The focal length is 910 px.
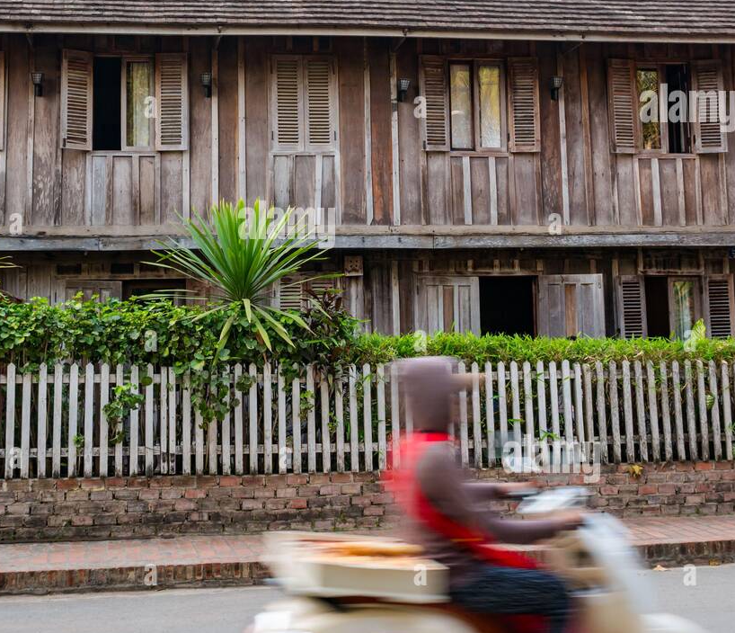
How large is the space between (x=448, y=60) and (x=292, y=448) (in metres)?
7.08

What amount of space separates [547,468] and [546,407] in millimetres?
616

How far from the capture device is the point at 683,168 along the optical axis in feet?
46.5

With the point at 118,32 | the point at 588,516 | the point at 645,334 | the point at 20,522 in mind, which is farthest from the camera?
the point at 645,334

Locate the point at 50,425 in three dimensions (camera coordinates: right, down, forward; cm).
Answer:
(-307, 106, 869)

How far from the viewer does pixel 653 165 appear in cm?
1405

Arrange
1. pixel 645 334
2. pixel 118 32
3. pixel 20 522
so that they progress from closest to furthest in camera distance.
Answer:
pixel 20 522
pixel 118 32
pixel 645 334

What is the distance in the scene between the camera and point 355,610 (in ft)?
11.5

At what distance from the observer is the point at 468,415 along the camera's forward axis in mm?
9764

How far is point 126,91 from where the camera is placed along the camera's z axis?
506 inches

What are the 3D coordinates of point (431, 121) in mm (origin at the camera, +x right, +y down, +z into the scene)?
(940, -2868, 13454)

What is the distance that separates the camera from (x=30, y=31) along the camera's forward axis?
11701mm

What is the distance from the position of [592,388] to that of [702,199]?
5.56 metres

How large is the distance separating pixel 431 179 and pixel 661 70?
417 cm

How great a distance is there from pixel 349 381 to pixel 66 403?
2807mm

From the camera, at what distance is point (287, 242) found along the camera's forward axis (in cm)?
933

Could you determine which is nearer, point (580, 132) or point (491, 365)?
point (491, 365)

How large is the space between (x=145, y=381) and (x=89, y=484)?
110cm

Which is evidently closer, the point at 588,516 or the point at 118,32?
the point at 588,516

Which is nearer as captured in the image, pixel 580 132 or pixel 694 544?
pixel 694 544

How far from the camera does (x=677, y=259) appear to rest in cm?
1438

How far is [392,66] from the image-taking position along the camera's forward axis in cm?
1337

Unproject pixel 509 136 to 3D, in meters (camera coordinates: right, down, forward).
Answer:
(2.11, -2.69, 13.70)
